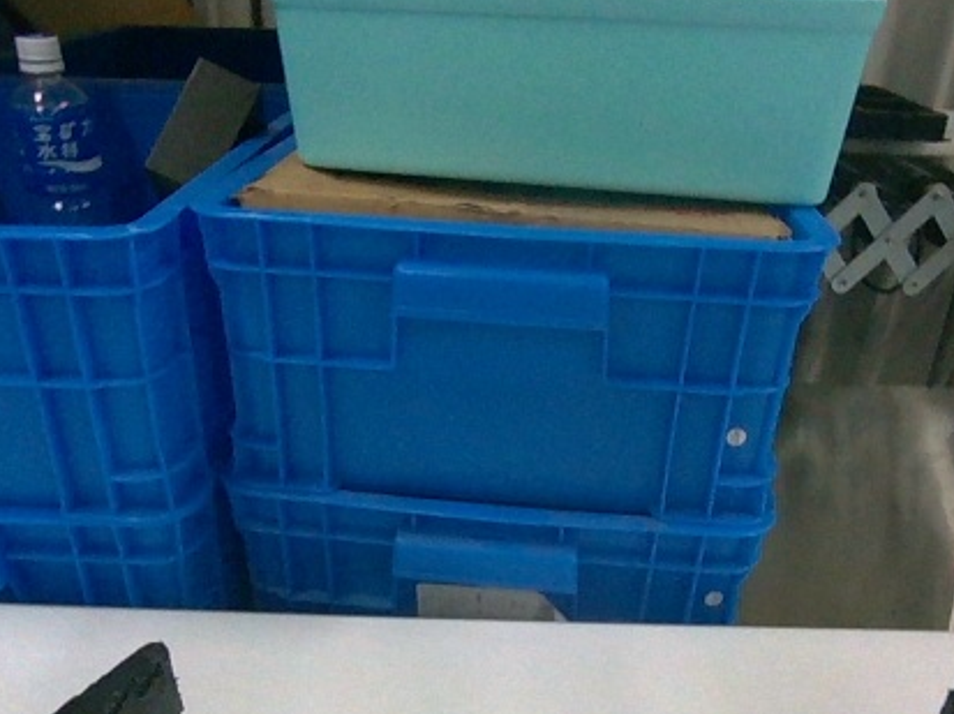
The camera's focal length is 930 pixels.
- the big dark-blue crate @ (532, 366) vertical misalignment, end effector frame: down by 12.0cm
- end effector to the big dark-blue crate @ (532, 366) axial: 36.2cm
